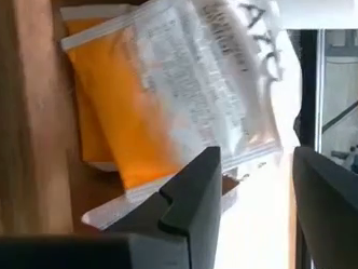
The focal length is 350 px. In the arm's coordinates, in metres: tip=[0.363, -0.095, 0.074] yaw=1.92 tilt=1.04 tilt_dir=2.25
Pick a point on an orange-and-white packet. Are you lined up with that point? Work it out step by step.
Orange-and-white packet: pixel (169, 77)
Spot straight below the gripper: (185, 148)
Offset right in the image ≈ -0.007 m
Offset up in the image ≈ 0.026 m
Image right, in the arm's axes = (cos(yaw), sin(yaw)) = (cos(1.92), sin(1.92)) = (-0.342, 0.940)
Image up, in the arm's axes = (-sin(yaw), cos(yaw)) = (-0.940, -0.342)
Move = offset right × image right + offset up × image up = -0.007 × (-0.342, 0.940) + 0.026 × (-0.940, -0.342) = (-0.022, -0.015) m
Goal = tip + move = (0.363, -0.095) + (-0.022, -0.015) = (0.341, -0.110) m
Length of the move = √((-0.022)² + (-0.015)²) = 0.027 m
Lined up (within 0.02 m)? 0.027 ≥ 0.02, so no
